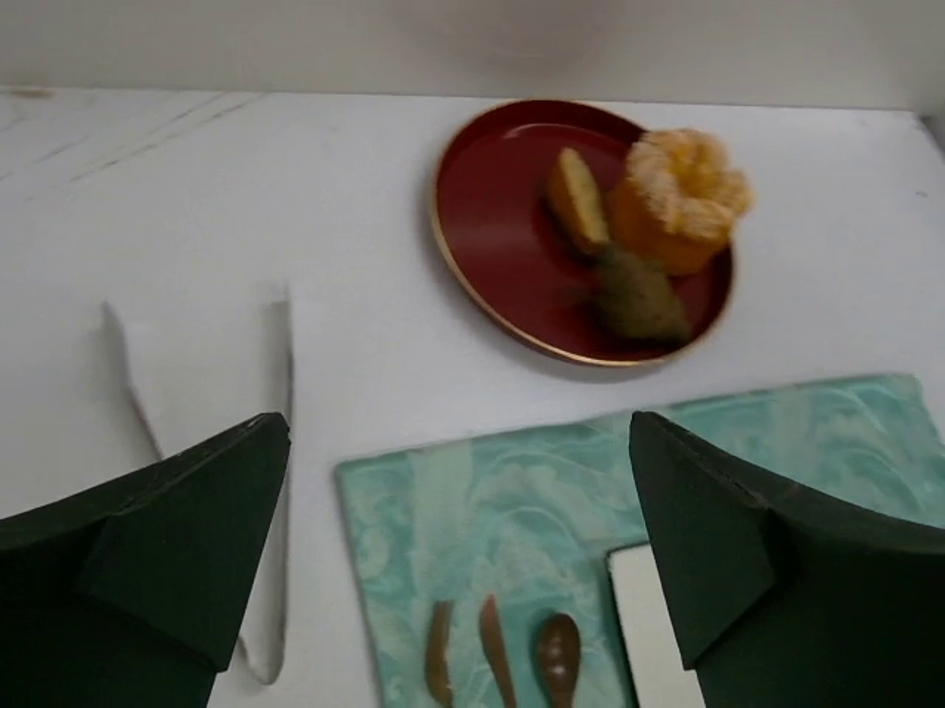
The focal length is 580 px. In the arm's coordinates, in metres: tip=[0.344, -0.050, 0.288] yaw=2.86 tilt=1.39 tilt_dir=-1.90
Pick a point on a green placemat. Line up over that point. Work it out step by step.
Green placemat: at (510, 515)
Going straight down, the gripper lands at: (378, 575)
Offset right in the picture: about 0.093 m
Offset up in the picture: about 0.043 m
Picture right, in the arm's axes = (cos(yaw), sin(yaw)) = (cos(2.86), sin(2.86)) = (-0.961, 0.278)
Picture up, in the arm's axes = (-sin(yaw), cos(yaw)) = (-0.278, -0.961)
Move = offset right * picture right + offset up * picture up = 0.093 * (-0.961, 0.278) + 0.043 * (-0.278, -0.961) = (-0.101, -0.015) m
Target = tip + move = (0.344, -0.050) + (-0.101, -0.015) = (0.243, -0.065) m
Distance to move = sqrt((-0.101)^2 + (-0.015)^2) = 0.102 m
Lined up before moving (within 0.02 m)? 0.102 >= 0.02, so no
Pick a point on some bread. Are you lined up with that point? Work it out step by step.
Bread: at (572, 195)
Going straight down, the gripper lands at: (378, 575)
Offset right in the picture: about 0.146 m
Offset up in the picture: about 0.319 m
Picture right, in the arm's axes = (cos(yaw), sin(yaw)) = (cos(2.86), sin(2.86)) = (-0.961, 0.278)
Picture up, in the arm's axes = (-sin(yaw), cos(yaw)) = (-0.278, -0.961)
Move = offset right * picture right + offset up * picture up = 0.146 * (-0.961, 0.278) + 0.319 * (-0.278, -0.961) = (-0.229, -0.266) m
Target = tip + move = (0.344, -0.050) + (-0.229, -0.266) = (0.115, -0.316) m
Distance to move = sqrt((-0.229)^2 + (-0.266)^2) = 0.351 m
Lined up (within 0.02 m)? 0.351 >= 0.02, so no
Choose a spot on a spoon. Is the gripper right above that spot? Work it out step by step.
Spoon: at (558, 637)
Going straight down, the gripper lands at: (378, 575)
Offset right in the picture: about 0.121 m
Offset up in the picture: about -0.038 m
Picture right, in the arm's axes = (cos(yaw), sin(yaw)) = (cos(2.86), sin(2.86)) = (-0.961, 0.278)
Picture up, in the arm's axes = (-sin(yaw), cos(yaw)) = (-0.278, -0.961)
Move = offset right * picture right + offset up * picture up = 0.121 * (-0.961, 0.278) + (-0.038) * (-0.278, -0.961) = (-0.106, 0.070) m
Target = tip + move = (0.344, -0.050) + (-0.106, 0.070) = (0.238, 0.020) m
Distance to move = sqrt((-0.106)^2 + 0.070^2) = 0.127 m
Lined up (within 0.02 m)? 0.127 >= 0.02, so no
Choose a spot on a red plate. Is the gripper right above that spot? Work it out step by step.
Red plate: at (507, 254)
Going straight down, the gripper lands at: (378, 575)
Offset right in the picture: about 0.096 m
Offset up in the picture: about 0.277 m
Picture right, in the arm's axes = (cos(yaw), sin(yaw)) = (cos(2.86), sin(2.86)) = (-0.961, 0.278)
Picture up, in the arm's axes = (-sin(yaw), cos(yaw)) = (-0.278, -0.961)
Move = offset right * picture right + offset up * picture up = 0.096 * (-0.961, 0.278) + 0.277 * (-0.278, -0.961) = (-0.169, -0.240) m
Target = tip + move = (0.344, -0.050) + (-0.169, -0.240) = (0.175, -0.290) m
Distance to move = sqrt((-0.169)^2 + (-0.240)^2) = 0.294 m
Lined up (within 0.02 m)? 0.294 >= 0.02, so no
